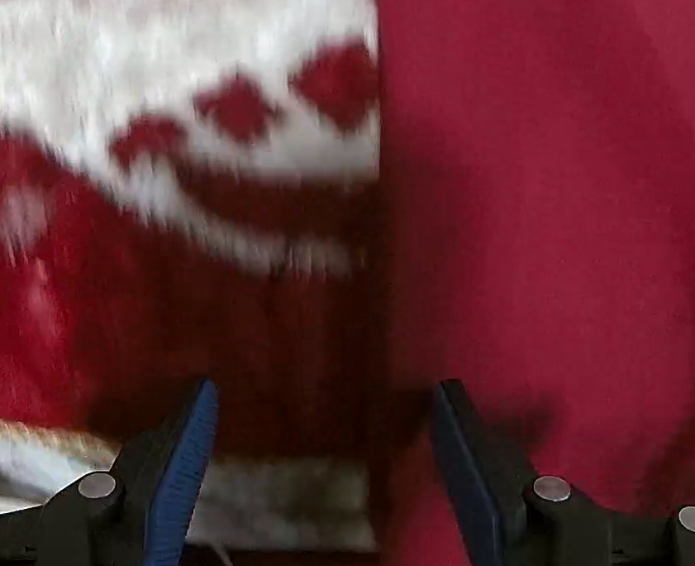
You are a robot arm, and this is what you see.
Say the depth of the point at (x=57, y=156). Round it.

12 cm

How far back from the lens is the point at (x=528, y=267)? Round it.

13 cm

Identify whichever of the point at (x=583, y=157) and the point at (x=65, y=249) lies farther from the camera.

The point at (x=583, y=157)

